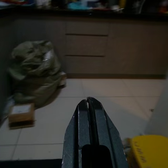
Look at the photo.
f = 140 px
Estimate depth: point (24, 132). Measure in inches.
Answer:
42.3 inches
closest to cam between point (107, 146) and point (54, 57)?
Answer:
point (107, 146)
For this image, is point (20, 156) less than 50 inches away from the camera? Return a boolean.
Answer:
true
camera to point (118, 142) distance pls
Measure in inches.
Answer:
2.8 inches
